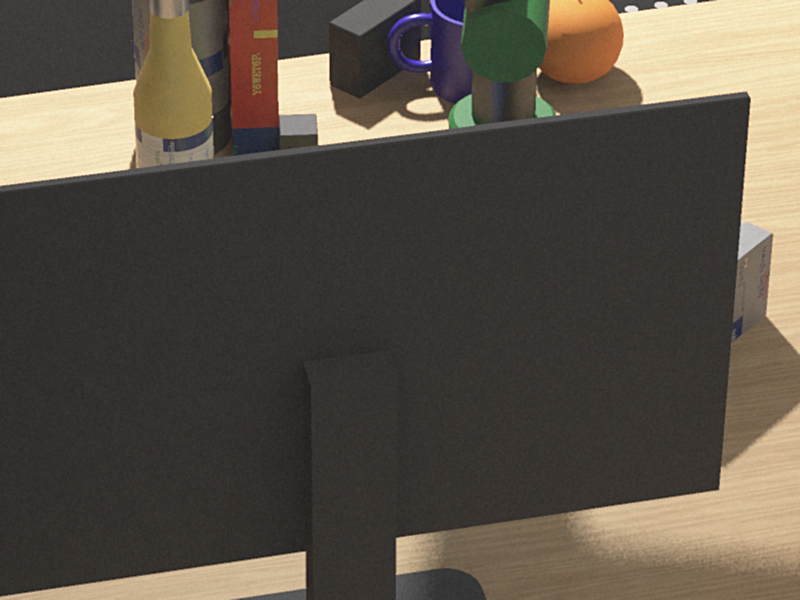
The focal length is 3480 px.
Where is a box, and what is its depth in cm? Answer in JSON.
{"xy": [368, 44], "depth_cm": 288.0}
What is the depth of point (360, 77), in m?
2.890
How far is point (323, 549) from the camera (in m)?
2.232
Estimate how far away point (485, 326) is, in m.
2.187
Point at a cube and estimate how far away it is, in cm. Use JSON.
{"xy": [298, 131], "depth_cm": 281.1}
